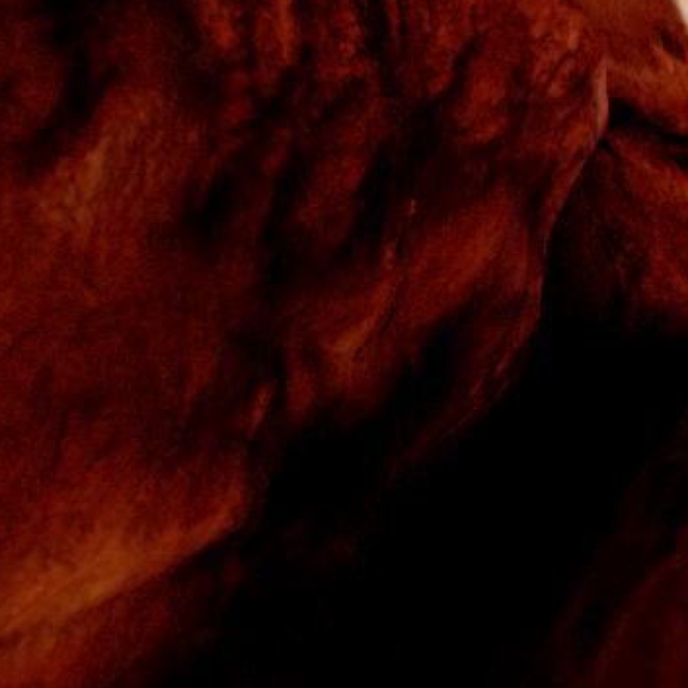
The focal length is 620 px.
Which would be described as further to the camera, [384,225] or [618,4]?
[618,4]

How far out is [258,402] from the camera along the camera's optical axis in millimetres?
3225

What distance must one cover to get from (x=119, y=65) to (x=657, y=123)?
22.8 ft

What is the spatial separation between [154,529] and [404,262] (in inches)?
74.9

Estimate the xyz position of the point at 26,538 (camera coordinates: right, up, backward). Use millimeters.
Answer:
(-1055, -663, -2287)

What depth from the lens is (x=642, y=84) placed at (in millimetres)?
7251

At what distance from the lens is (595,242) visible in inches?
277

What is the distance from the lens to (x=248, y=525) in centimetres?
325

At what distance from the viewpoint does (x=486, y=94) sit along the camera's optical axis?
3.97 meters

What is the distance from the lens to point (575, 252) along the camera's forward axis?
284 inches

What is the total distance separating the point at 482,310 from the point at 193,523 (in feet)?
8.21

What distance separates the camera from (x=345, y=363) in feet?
12.1

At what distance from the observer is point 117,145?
97.4 inches

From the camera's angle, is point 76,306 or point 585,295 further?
point 585,295

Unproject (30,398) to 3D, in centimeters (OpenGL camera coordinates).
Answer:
(-102, -18, -225)

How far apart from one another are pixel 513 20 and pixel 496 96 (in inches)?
24.3

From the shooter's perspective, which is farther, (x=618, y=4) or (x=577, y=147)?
(x=618, y=4)

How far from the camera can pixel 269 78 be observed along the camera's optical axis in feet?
10.1

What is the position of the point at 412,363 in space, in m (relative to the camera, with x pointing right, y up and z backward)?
(0.49, -0.13, -4.23)

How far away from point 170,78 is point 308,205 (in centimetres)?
84

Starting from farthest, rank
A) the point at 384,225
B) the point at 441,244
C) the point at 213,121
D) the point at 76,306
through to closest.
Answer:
the point at 441,244 > the point at 384,225 > the point at 213,121 > the point at 76,306

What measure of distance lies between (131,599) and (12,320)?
4.61 feet

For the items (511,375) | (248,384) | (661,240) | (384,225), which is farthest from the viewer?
(661,240)
